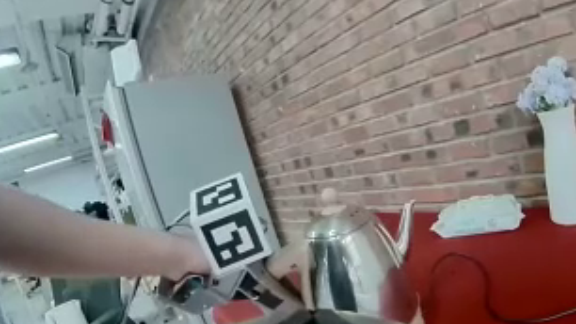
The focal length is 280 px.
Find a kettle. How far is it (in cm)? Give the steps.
Position in the image: (352, 268)
Opposite edges: (304, 246), (403, 261)
Size in pixels = √((403 − 304)² + (261 − 246)²) = 100 px
Physical size ≈ 13.3 cm
Distance = focal length × physical size ÷ size in pixels = 280 × 13.3 ÷ 100 = 37.2 cm
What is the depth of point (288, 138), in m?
1.232
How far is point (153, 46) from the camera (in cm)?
232.2
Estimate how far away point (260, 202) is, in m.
1.405
